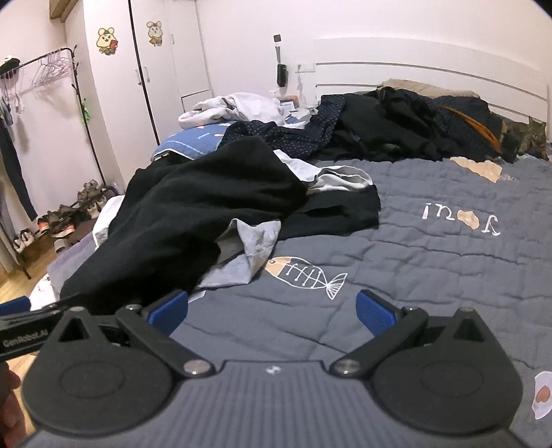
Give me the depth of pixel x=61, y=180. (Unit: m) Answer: 1.55
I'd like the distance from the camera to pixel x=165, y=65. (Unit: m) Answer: 1.67
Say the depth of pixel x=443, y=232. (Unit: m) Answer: 0.40
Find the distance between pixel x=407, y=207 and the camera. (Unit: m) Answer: 0.48
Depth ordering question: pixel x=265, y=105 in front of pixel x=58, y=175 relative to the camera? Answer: Yes
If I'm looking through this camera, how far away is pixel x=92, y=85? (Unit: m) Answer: 1.28
